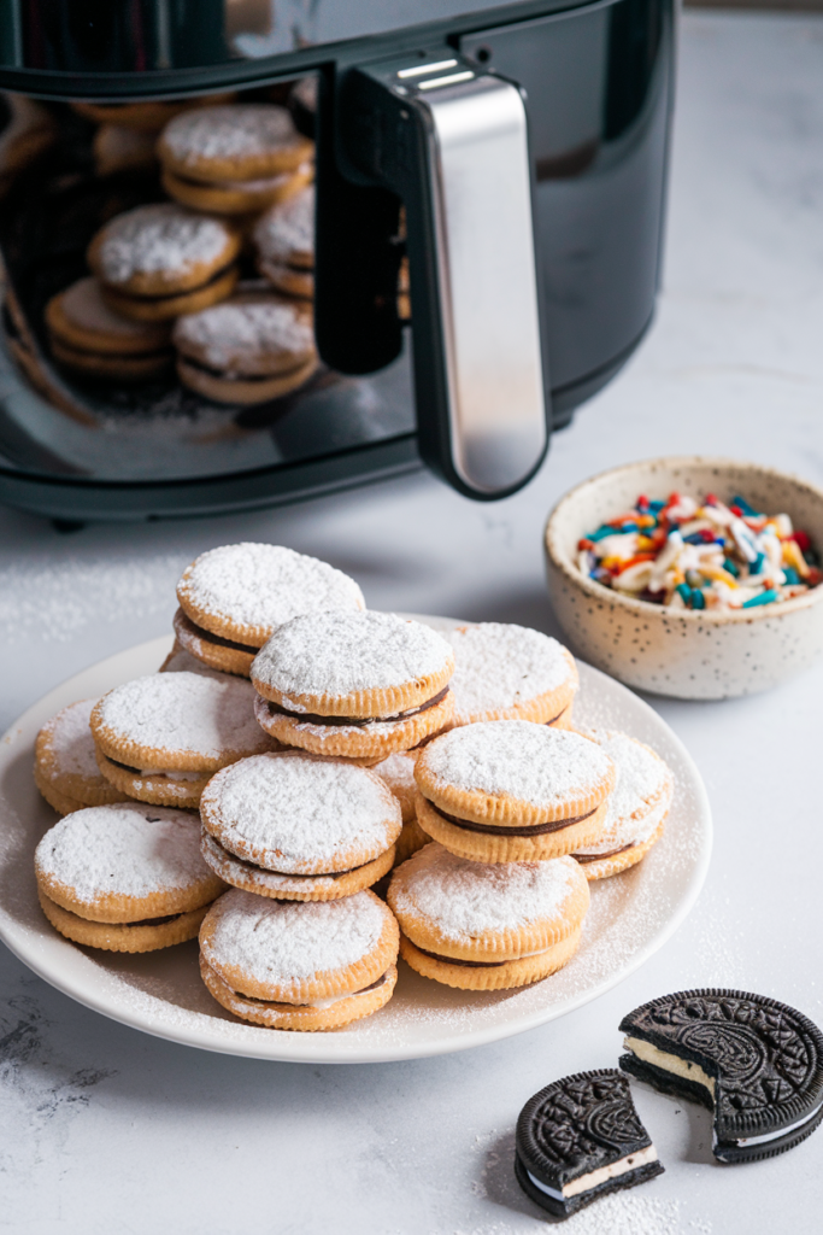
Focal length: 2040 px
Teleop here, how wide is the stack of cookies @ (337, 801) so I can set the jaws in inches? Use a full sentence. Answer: Width-wise, the stack of cookies @ (337, 801) comes in at 6 in.
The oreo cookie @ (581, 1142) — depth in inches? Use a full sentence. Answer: In this image, the depth of the oreo cookie @ (581, 1142) is roughly 18 in.
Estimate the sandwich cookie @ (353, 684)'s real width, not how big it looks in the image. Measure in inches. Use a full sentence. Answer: The sandwich cookie @ (353, 684) has a width of 2 in.
